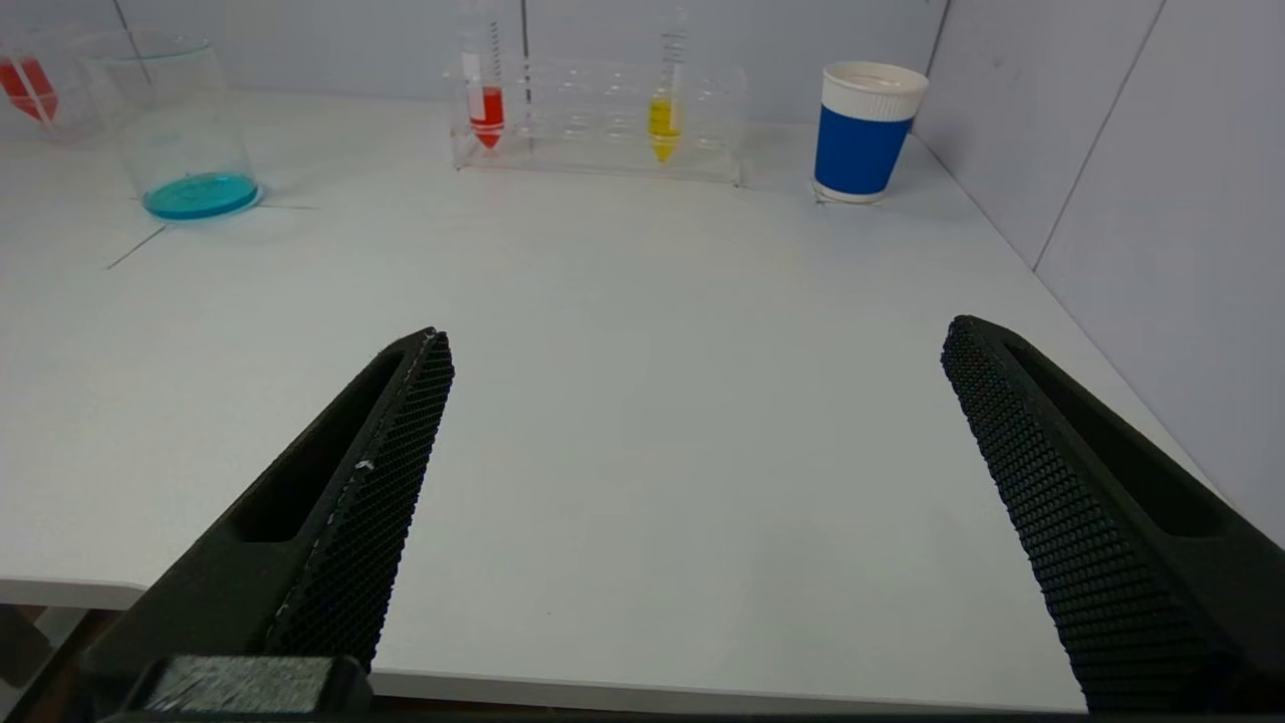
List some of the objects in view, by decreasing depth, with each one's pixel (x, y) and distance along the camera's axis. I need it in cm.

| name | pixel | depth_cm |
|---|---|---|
| clear test tube rack | [565, 115] | 57.3 |
| test tube with yellow liquid | [665, 119] | 51.7 |
| test tube with red liquid | [480, 39] | 49.7 |
| blue and white paper cup | [868, 109] | 46.4 |
| clear plastic beaker | [162, 95] | 39.2 |

